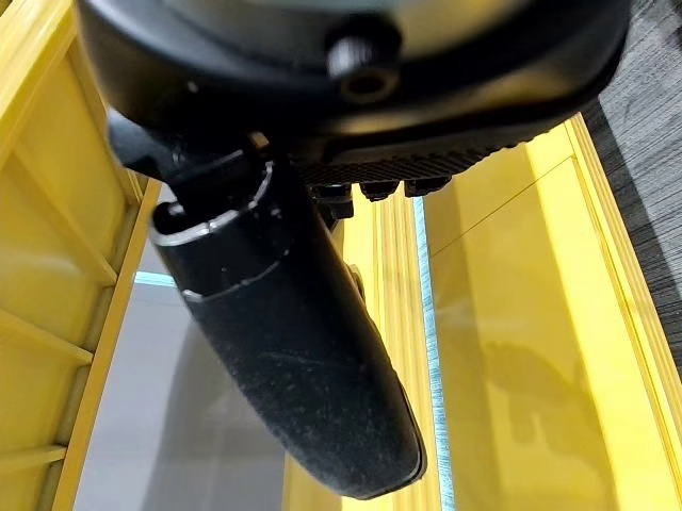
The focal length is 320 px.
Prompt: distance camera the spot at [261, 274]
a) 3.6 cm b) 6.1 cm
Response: b) 6.1 cm

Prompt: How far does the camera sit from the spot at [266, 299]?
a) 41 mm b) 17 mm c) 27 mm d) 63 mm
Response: d) 63 mm

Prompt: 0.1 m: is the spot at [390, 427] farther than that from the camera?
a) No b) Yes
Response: a) No

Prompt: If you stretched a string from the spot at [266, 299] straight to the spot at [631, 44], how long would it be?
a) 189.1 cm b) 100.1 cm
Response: b) 100.1 cm

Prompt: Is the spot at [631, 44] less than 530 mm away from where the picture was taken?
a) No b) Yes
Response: a) No

